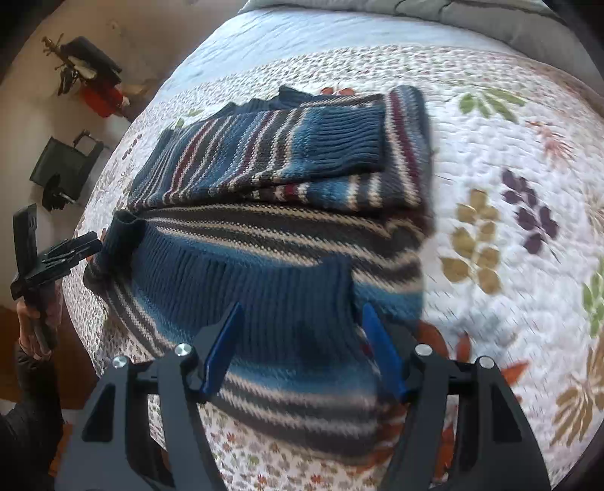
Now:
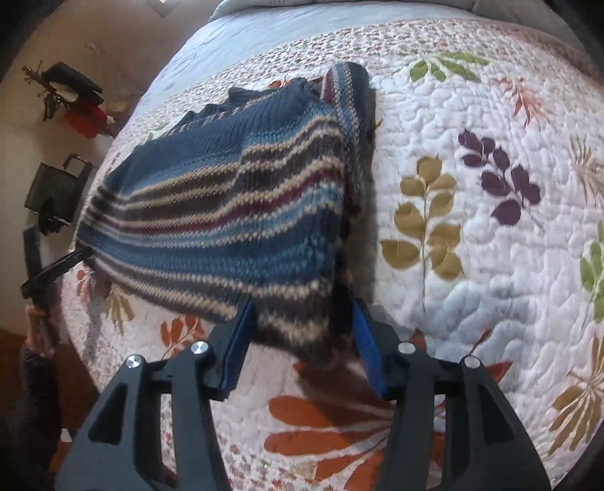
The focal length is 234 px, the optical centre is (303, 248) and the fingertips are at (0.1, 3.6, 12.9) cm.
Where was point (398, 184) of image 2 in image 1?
[454, 210]
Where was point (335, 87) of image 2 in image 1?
[403, 110]
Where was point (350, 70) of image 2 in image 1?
[415, 94]
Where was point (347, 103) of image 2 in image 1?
[415, 128]
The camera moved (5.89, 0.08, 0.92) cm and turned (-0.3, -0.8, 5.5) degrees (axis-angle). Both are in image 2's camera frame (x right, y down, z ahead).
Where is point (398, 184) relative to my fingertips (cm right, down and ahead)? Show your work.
Same point in image 1: (454, 210)
Lens distortion: too large to triangulate
Estimated depth: about 15.9 cm
Right of the camera: about 7.1 cm
Down from the camera: about -4.8 cm
From the fingertips = (right, down, depth) - fingertips = (7.1, -4.8, 15.9) - (0.1, 3.6, 12.9) = (7.0, -8.4, 3.0) cm
Would the fingertips close on that exact spot? no
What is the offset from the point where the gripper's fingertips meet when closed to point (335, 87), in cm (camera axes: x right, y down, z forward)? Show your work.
Same point in image 1: (403, 110)
Lens distortion: too large to triangulate
Estimated depth: about 17.3 cm
Right of the camera: about 2.9 cm
Down from the camera: about -14.6 cm
From the fingertips = (right, down, depth) - fingertips = (2.9, -14.6, 17.3) - (0.1, 3.6, 12.9) = (2.8, -18.2, 4.4) cm
Would the fingertips close on that exact spot? no
